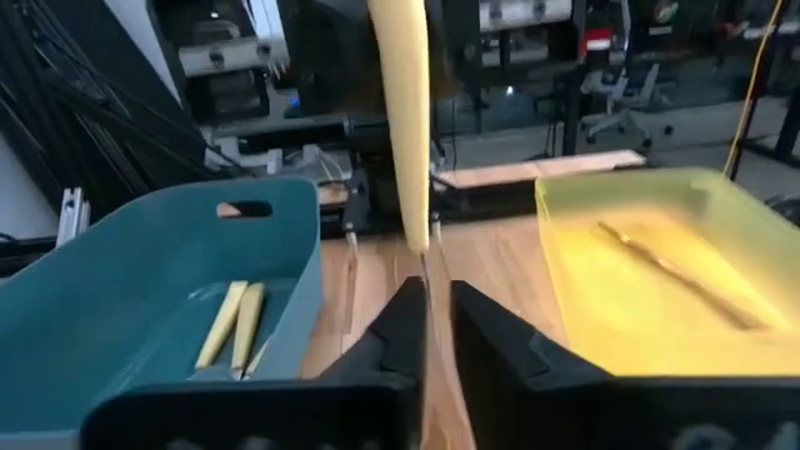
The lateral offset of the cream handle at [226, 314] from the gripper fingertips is 18 centimeters left.
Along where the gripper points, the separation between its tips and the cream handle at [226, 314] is 23 centimeters.
